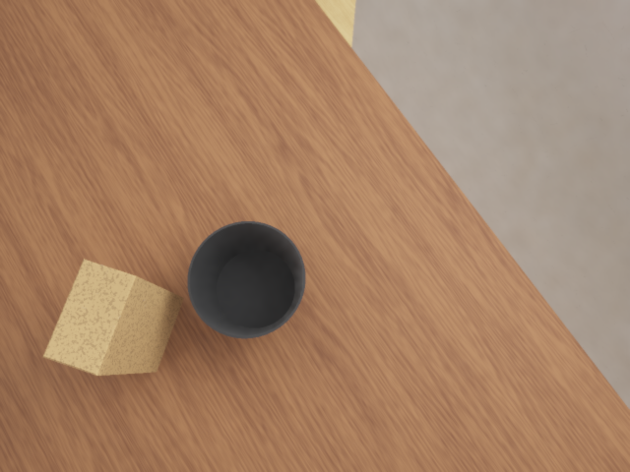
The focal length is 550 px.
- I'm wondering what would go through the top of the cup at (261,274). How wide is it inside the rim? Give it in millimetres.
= 67
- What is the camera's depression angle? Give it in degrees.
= 77
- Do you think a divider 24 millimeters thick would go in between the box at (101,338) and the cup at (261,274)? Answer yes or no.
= No
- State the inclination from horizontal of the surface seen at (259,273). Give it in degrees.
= 0
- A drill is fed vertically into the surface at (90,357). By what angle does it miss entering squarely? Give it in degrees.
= 0
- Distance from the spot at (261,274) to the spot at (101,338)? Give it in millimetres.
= 122
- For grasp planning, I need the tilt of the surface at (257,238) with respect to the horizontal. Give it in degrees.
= 80
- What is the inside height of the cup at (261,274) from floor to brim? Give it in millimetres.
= 45
